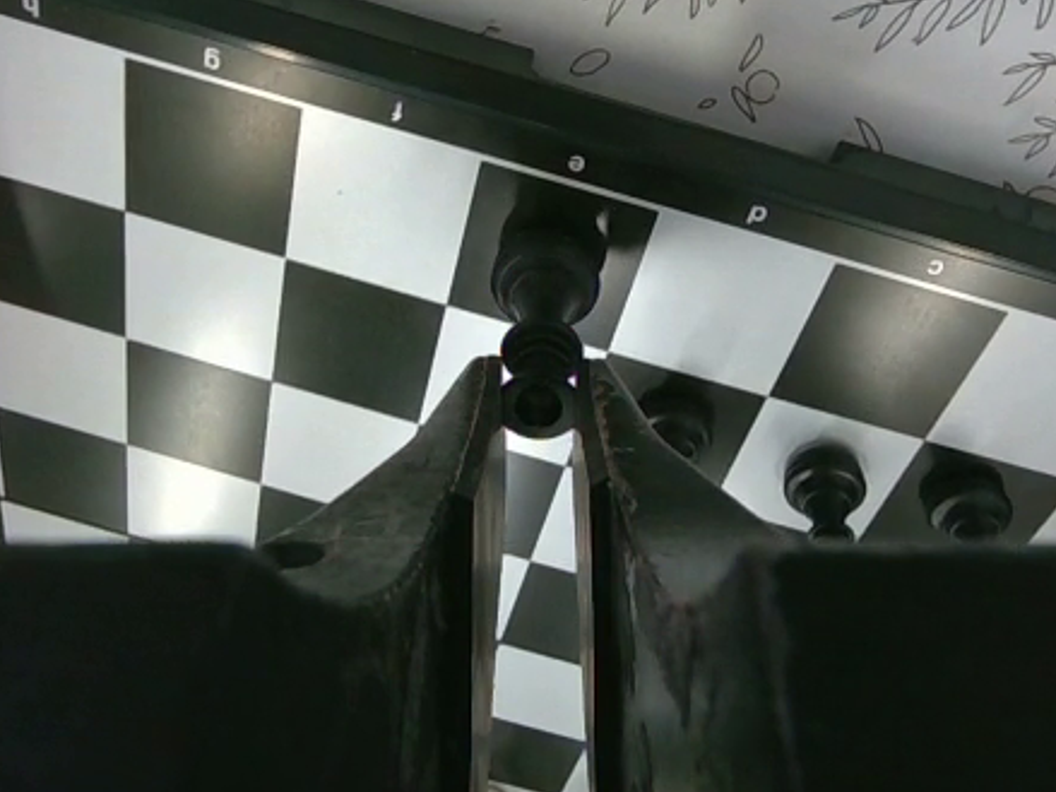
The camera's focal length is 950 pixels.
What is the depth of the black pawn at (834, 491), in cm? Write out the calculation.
Actual size ≈ 1.5 cm
Opposite edges: (785, 491), (864, 491)
Size in pixels = 864 − 785 = 79 px
Depth = focal length × actual size / size in pixels = 950 × 1.5 / 79 = 18.0 cm
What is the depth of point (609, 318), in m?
0.17
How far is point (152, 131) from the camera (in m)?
0.17
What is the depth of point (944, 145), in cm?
16.5
